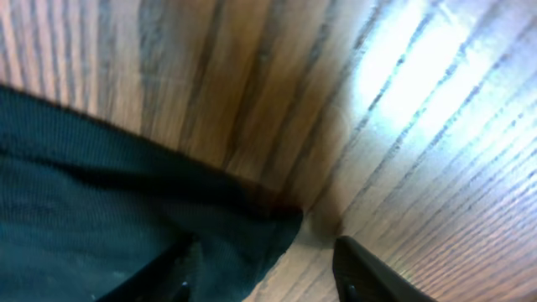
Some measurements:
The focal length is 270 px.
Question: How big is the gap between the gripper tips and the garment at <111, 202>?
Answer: 5.2 centimeters

